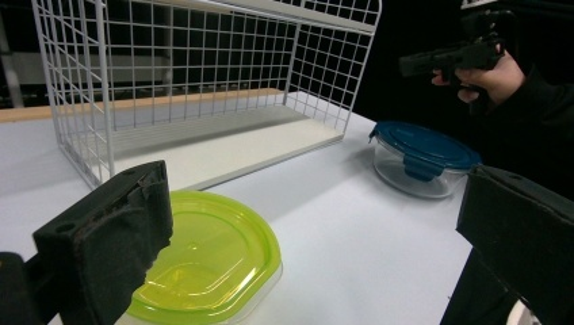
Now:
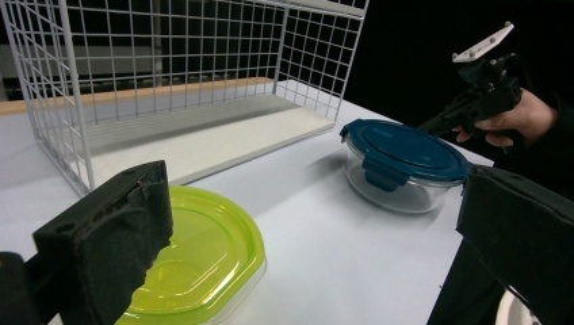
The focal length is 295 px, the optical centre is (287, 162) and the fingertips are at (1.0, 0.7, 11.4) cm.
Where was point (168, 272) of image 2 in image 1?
[185, 274]
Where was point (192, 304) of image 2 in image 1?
[210, 304]
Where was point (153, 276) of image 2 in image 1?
[170, 277]
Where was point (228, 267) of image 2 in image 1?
[244, 271]
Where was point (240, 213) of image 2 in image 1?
[255, 218]
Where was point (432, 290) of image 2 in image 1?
[440, 300]
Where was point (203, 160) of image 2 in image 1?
[219, 167]
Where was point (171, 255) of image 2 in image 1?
[189, 257]
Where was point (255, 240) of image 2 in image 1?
[271, 245]
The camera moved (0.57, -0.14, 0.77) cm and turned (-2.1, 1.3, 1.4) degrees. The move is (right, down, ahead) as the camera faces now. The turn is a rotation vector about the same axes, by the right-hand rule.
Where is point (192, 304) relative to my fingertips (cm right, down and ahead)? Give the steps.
In image 1: (210, 304)
Lens distortion: small
Without the rotation = (210, 304) rotated by (2.1, -1.3, -1.4) degrees = (208, 294)
Disparity in x = 208 - 192 = 16 px
Pixels from centre = 208 - 287 = -79 px
Depth = (focal length * move right - pixels from centre * move ahead) / disparity = (295 * 0.57 - (-79) * 0.77) / 16 = (168.15 - (-60.83)) / 16 = 228.98 / 16 = 14.3 cm
Right of the camera = (x - centre x) * depth / focal length = (192 - 287) * 14.3 / 295 = -4.6 cm
Down from the camera = (y - centre y) * depth / focal length = (304 - 162) * 14.3 / 295 = 6.9 cm
From the fingertips = (right, down, depth) - fingertips = (-4.6, 6.9, 14.3) - (1.0, 0.7, 11.4) = (-5.6, 6.2, 2.9) cm
Between the fingers? no
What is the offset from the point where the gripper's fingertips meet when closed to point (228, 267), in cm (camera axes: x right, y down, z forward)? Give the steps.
In image 1: (244, 271)
Lens distortion: small
Without the rotation = (244, 271) rotated by (2.1, -1.3, -1.4) degrees = (240, 260)
Disparity in x = 240 - 228 = 12 px
Pixels from centre = 240 - 287 = -47 px
Depth = (focal length * move right - pixels from centre * move ahead) / disparity = (295 * 0.57 - (-47) * 0.77) / 12 = (168.15 - (-36.19)) / 12 = 204.34 / 12 = 17.0 cm
Right of the camera = (x - centre x) * depth / focal length = (228 - 287) * 17.0 / 295 = -3.4 cm
Down from the camera = (y - centre y) * depth / focal length = (267 - 162) * 17.0 / 295 = 6.1 cm
From the fingertips = (right, down, depth) - fingertips = (-3.4, 6.1, 17.0) - (1.0, 0.7, 11.4) = (-4.4, 5.4, 5.6) cm
Between the fingers? no
